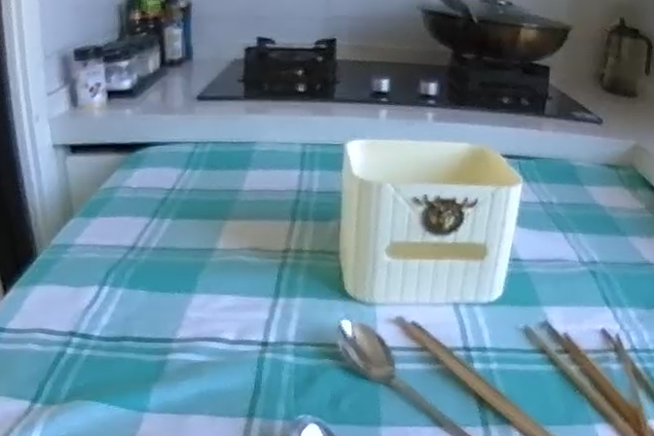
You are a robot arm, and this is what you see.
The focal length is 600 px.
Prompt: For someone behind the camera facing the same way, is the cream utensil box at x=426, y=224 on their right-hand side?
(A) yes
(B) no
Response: A

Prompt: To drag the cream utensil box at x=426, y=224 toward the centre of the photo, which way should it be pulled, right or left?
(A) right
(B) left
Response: B

